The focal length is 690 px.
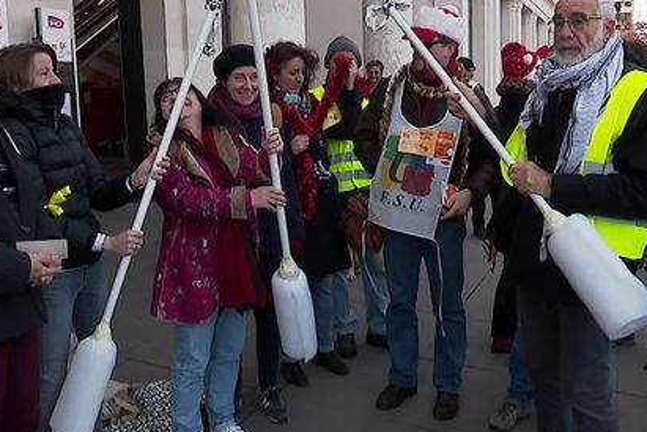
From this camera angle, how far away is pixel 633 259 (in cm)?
247

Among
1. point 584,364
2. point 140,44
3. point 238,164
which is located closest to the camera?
point 584,364

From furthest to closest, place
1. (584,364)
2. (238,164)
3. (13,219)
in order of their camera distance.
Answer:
(238,164)
(584,364)
(13,219)

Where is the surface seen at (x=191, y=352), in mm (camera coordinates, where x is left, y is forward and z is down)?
(574, 2981, 590)

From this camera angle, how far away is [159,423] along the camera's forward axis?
326 centimetres

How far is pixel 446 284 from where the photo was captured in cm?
346

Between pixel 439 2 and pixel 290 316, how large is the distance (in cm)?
1300

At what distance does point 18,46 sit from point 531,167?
194cm

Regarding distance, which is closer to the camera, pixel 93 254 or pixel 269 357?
pixel 93 254

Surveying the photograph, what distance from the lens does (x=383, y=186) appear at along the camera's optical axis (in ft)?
11.6

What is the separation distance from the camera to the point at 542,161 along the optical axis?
2.67 meters

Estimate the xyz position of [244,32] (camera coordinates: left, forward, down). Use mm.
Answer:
(789, 6855, -1836)

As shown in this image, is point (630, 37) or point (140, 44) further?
point (140, 44)

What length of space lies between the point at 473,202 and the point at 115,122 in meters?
8.64

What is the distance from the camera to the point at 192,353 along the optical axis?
298 cm

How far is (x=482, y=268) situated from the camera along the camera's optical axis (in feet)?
20.9

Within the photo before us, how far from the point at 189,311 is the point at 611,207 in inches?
65.1

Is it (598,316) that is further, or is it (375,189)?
(375,189)

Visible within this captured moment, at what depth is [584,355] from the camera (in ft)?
8.26

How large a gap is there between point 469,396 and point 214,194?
187 centimetres

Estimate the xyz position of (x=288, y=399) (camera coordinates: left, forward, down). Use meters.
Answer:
(0.19, 3.70, 0.97)

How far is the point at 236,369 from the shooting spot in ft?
10.7

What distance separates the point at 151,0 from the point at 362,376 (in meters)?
7.49
